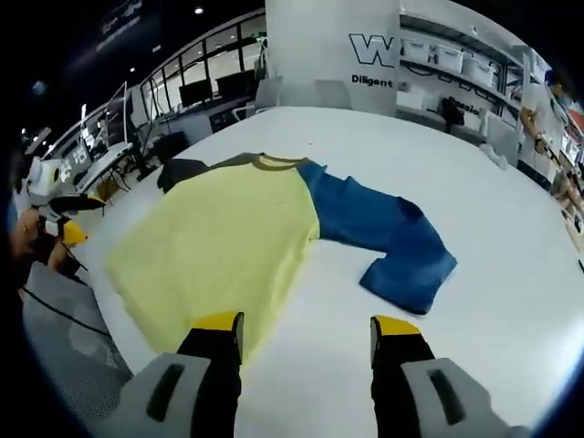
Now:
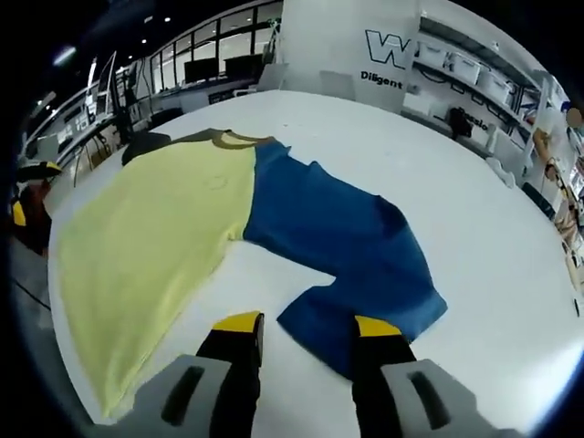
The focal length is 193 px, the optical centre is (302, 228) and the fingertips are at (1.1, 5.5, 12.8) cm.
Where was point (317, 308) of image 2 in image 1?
[382, 271]
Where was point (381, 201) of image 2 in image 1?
[402, 200]
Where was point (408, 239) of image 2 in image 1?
[424, 223]
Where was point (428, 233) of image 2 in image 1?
[442, 215]
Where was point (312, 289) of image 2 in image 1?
[376, 261]
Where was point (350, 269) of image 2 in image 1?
[394, 247]
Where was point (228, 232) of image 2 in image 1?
[308, 234]
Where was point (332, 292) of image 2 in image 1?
[388, 260]
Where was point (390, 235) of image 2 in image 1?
[413, 222]
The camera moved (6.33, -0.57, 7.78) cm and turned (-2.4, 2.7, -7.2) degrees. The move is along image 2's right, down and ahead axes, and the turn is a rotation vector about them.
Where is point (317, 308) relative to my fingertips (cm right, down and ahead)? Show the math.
Same point in image 1: (382, 271)
Lens distortion: too large to triangulate
Estimated depth ≈ 12.6 cm
Right of the camera ≈ 1.0 cm
Down from the camera ≈ 5.6 cm
Offset = (right, down, depth) - fingertips = (1.0, 5.6, 12.6) - (1.1, 5.5, 12.8) = (-0.1, 0.1, -0.2) cm
If I closed now, would that point be between the fingertips? yes
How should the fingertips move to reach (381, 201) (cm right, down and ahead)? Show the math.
Same point in image 1: (402, 200)
Lens distortion: too large to triangulate
Estimated depth ≈ 21.4 cm
Right of the camera ≈ 9.4 cm
Down from the camera ≈ -3.3 cm
Offset = (right, down, depth) - fingertips = (9.4, -3.3, 21.4) - (1.1, 5.5, 12.8) = (8.3, -8.8, 8.6) cm
If I closed now, would that point be between the fingertips? no
